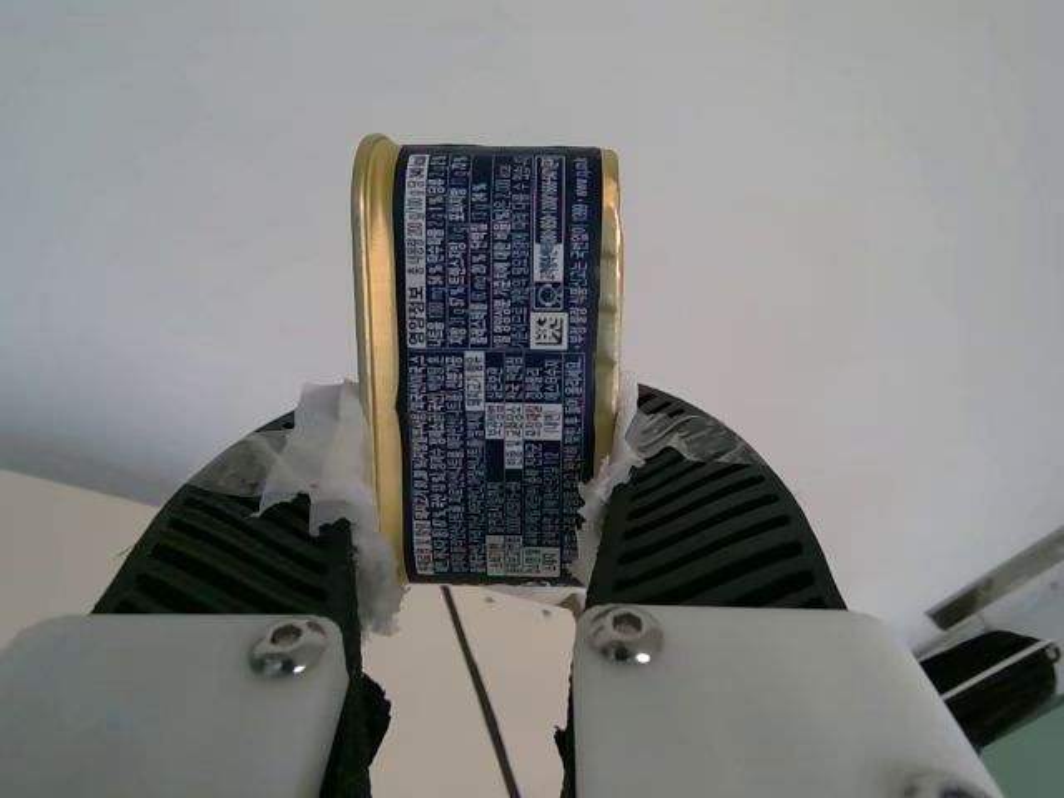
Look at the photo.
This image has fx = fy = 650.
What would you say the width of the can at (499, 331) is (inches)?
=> I'd estimate 1.8 in.
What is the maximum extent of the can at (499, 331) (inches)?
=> Roughly 3.0 in.
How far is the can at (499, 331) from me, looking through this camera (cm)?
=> Close to 11.1 cm.
